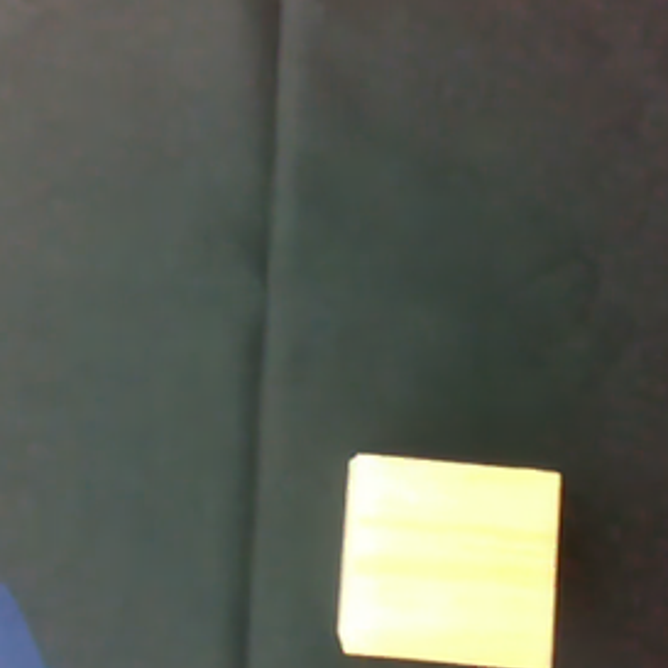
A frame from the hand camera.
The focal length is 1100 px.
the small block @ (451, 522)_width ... 6.3cm.
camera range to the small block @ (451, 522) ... 32.9cm.
